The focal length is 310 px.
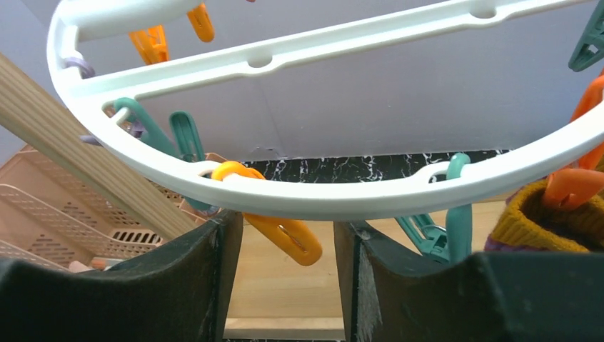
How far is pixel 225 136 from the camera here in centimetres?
77.2

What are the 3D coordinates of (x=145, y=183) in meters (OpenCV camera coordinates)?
(-0.202, 0.016, 0.397)

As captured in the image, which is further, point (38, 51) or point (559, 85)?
point (38, 51)

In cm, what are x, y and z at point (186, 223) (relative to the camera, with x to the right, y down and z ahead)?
(-17.4, 7.9, 46.7)

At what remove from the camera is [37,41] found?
0.62 m

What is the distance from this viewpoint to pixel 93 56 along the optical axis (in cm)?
69.2

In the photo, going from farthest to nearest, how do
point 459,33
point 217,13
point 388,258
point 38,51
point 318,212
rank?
1. point 38,51
2. point 217,13
3. point 459,33
4. point 318,212
5. point 388,258

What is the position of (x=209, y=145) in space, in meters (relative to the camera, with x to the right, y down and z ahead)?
(-0.241, -0.067, 0.808)

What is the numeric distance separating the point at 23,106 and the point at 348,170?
550 millimetres

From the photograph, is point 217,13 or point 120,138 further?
point 217,13

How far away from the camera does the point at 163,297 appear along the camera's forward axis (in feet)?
0.20

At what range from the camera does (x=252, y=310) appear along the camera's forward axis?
0.53 metres

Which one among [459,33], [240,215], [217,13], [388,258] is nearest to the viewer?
[388,258]

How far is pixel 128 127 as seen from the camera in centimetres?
13.3

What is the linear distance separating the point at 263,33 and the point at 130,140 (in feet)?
1.64

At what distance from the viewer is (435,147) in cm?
65.1

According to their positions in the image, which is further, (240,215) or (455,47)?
(455,47)

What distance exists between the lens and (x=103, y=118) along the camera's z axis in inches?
4.98

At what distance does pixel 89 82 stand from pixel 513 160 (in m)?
0.17

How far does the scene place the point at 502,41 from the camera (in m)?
0.48

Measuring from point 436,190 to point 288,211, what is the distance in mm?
47

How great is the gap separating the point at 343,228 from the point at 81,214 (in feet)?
2.51

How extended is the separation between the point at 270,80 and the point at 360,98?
0.605ft
